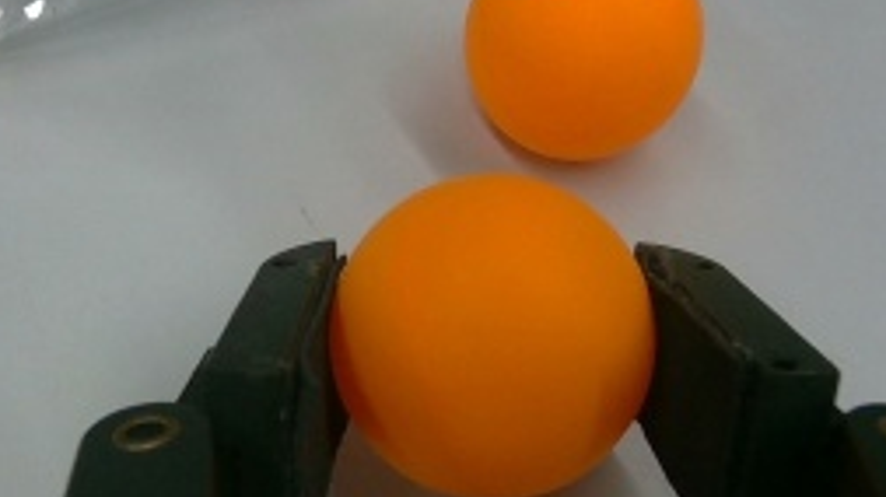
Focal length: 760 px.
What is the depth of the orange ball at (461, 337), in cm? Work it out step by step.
Actual size ~ 3.2 cm
Opposite edges: (330, 337), (653, 337)
Size in the image = 653 - 330 = 323 px
Distance = focal length * actual size / size in the image = 760 * 3.2 / 323 = 7.5 cm
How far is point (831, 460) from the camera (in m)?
0.065
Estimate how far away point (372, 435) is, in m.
0.078
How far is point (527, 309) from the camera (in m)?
0.069
